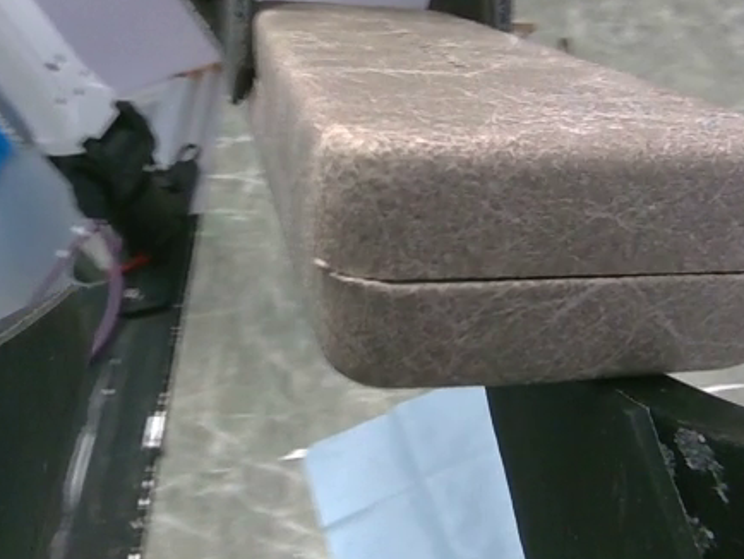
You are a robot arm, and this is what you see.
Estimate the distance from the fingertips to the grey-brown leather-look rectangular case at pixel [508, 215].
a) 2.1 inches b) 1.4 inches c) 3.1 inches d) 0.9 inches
c
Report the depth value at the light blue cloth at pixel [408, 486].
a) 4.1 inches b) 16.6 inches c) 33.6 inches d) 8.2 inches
b
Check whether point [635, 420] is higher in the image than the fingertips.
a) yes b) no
b
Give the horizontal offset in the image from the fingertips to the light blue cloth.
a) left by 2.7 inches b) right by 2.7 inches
b
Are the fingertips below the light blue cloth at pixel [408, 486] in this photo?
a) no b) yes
a
